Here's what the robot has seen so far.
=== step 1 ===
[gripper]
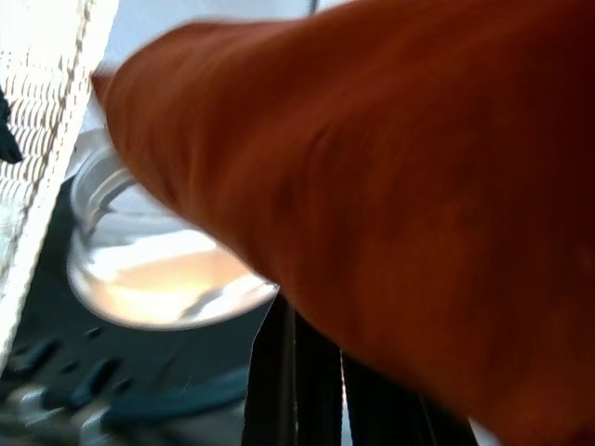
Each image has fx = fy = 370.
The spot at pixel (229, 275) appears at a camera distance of 33.9 centimeters.
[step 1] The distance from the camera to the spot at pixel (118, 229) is 34.1 centimeters.
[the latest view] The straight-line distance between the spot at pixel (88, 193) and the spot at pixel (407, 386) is 35.3 centimeters.
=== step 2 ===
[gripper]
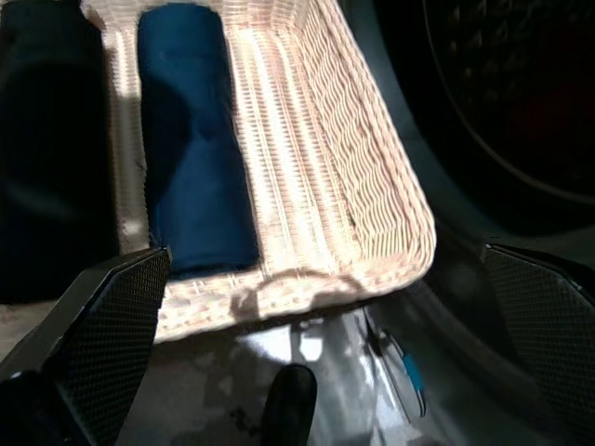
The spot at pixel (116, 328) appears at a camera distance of 7.9 centimeters.
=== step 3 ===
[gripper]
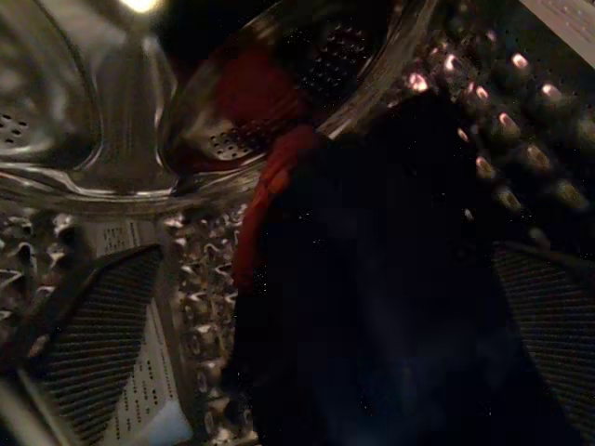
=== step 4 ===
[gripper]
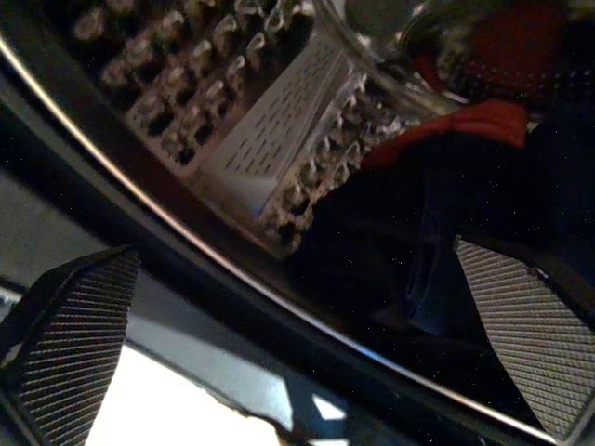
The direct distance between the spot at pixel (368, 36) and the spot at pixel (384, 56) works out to 2.9 centimeters.
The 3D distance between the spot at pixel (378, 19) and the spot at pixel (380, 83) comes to 6.7 centimeters.
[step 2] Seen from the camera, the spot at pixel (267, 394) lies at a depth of 51.7 centimeters.
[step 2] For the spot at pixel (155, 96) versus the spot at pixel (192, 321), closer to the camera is the spot at pixel (192, 321).
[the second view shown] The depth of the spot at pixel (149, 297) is 9.5 centimeters.
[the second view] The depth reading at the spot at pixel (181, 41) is 30.8 centimeters.
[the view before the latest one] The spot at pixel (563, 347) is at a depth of 7.6 centimeters.
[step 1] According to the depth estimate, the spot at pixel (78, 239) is 33.6 centimeters from the camera.
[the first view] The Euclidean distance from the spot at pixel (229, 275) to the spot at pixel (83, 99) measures 19.0 centimeters.
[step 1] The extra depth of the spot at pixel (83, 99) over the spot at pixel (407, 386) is 22.0 centimeters.
